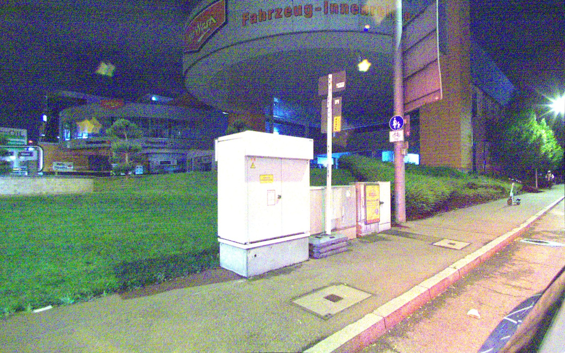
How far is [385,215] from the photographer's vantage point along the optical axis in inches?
285

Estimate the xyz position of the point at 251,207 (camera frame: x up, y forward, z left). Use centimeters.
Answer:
(-45, 391, 37)

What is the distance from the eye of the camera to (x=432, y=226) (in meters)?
7.62

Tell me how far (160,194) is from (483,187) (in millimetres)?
17987

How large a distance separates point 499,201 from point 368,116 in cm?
3717

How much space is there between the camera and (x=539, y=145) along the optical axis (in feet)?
89.7

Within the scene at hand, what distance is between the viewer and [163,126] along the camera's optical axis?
59321mm

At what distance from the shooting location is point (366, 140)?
151ft

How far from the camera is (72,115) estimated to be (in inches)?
1949

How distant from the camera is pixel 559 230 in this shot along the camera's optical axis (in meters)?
7.80

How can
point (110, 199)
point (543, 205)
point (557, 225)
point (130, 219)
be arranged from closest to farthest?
1. point (130, 219)
2. point (110, 199)
3. point (557, 225)
4. point (543, 205)

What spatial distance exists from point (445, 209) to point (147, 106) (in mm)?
47895

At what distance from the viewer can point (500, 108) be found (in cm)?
4097

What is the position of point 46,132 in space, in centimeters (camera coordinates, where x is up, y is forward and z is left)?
(699, 5256, 4183)

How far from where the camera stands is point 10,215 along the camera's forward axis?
4.90 metres

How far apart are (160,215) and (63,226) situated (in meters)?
1.69

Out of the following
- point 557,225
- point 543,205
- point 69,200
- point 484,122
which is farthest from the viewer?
point 484,122

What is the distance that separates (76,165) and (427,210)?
6260 cm

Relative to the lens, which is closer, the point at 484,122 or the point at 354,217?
the point at 354,217

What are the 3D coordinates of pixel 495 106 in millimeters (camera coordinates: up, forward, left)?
(8602, 39209, -29149)

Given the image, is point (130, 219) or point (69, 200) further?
point (69, 200)

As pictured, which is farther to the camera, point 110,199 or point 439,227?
point 439,227

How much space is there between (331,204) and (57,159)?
208 feet
